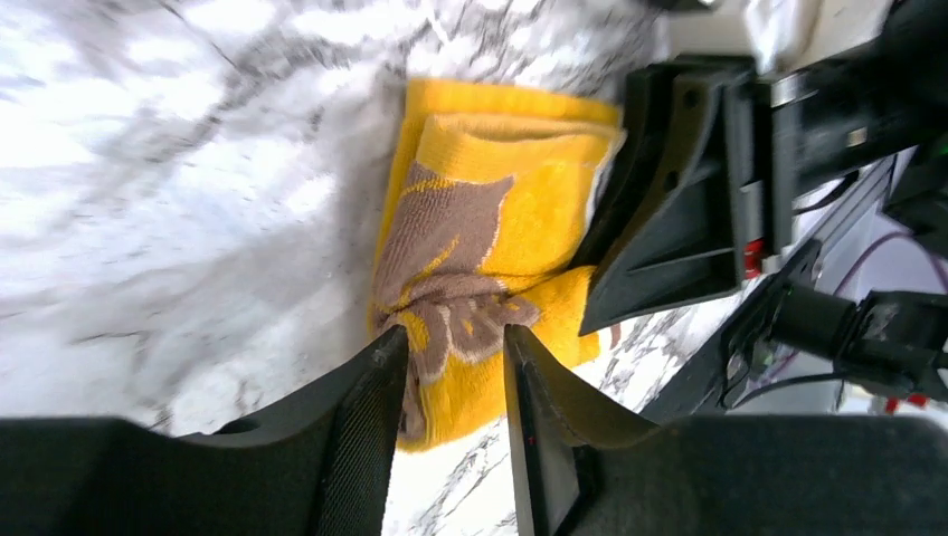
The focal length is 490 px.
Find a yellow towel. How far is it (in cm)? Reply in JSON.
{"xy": [504, 147], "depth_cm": 16.8}
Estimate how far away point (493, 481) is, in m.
0.278
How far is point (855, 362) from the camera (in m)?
0.410
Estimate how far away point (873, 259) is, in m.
0.670
